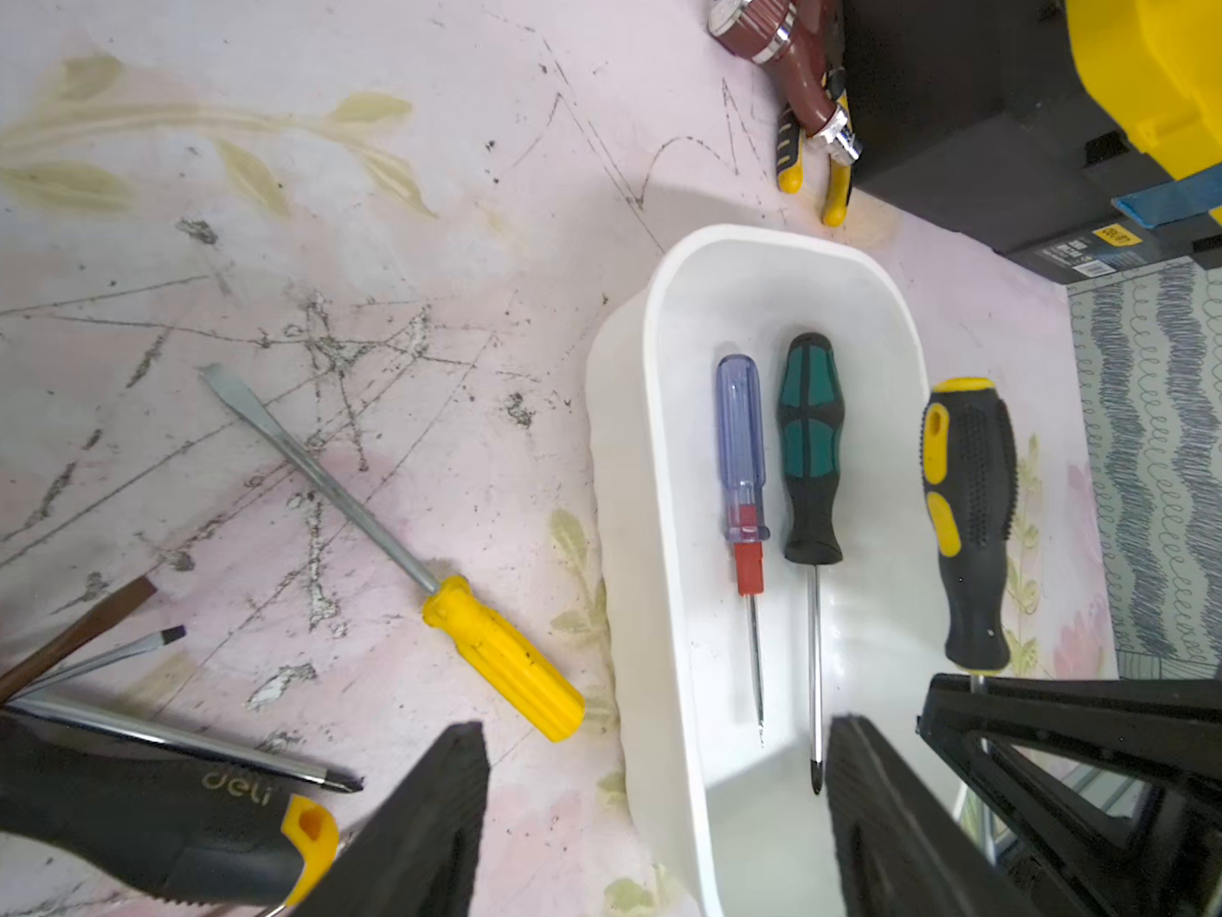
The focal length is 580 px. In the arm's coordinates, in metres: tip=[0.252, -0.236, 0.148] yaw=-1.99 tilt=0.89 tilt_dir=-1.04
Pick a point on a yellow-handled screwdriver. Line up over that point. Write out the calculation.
Yellow-handled screwdriver: pixel (492, 644)
Going straight down, the gripper lands at: (434, 651)
Offset right in the picture ~ 0.015 m
Offset up in the picture ~ 0.002 m
Picture right, in the arm's axes = (cos(yaw), sin(yaw)) = (cos(-1.99), sin(-1.99)) = (-0.407, -0.913)
Picture up, in the arm's axes = (-sin(yaw), cos(yaw)) = (0.913, -0.407)
Move = offset right * picture right + offset up * picture up = 0.015 * (-0.407, -0.913) + 0.002 * (0.913, -0.407) = (-0.004, -0.015) m
New position = tip + move = (0.252, -0.236) + (-0.004, -0.015) = (0.248, -0.251) m
Distance to move = sqrt((-0.004)**2 + (-0.015)**2) = 0.016 m
Already lined up (within 0.02 m)? 0.016 < 0.02, so yes
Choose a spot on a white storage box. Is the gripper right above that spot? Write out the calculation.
White storage box: pixel (746, 287)
Going straight down, the gripper lands at: (434, 651)
Offset right in the picture ~ 0.118 m
Offset up in the picture ~ 0.143 m
Picture right, in the arm's axes = (cos(yaw), sin(yaw)) = (cos(-1.99), sin(-1.99)) = (-0.407, -0.913)
Picture up, in the arm's axes = (-sin(yaw), cos(yaw)) = (0.913, -0.407)
Move = offset right * picture right + offset up * picture up = 0.118 * (-0.407, -0.913) + 0.143 * (0.913, -0.407) = (0.083, -0.166) m
New position = tip + move = (0.252, -0.236) + (0.083, -0.166) = (0.335, -0.402) m
Distance to move = sqrt(0.083**2 + (-0.166)**2) = 0.186 m
Lined up (within 0.02 m)? 0.186 >= 0.02, so no
